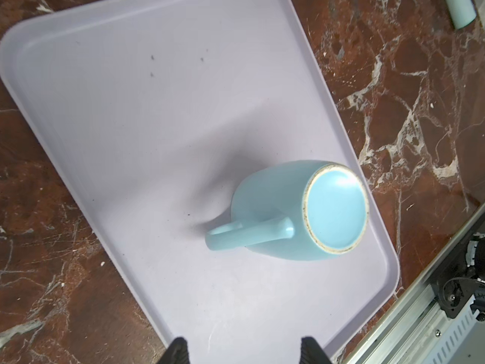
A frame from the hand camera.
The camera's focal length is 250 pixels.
Query: If this photo were printed and then turned round through a half circle, which side would the lilac tray located at column 167, row 86 be on, left or right?
Result: right
Query: Which way, right or left, is the correct direction to pan the camera to centre the lilac tray located at column 167, row 86?
Result: left
